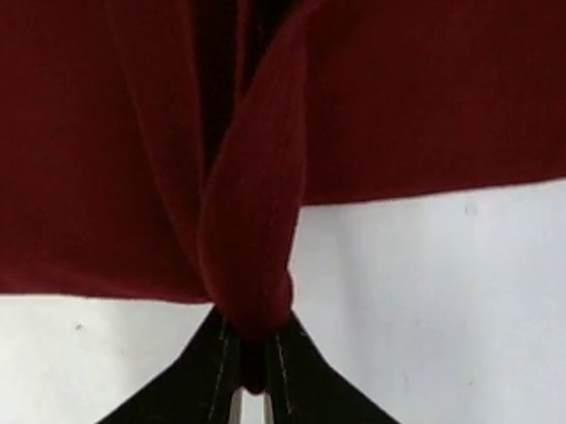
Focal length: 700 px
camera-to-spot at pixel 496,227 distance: 242 mm
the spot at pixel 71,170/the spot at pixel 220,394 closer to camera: the spot at pixel 220,394
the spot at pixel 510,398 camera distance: 264 mm
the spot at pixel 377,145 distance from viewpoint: 226 mm
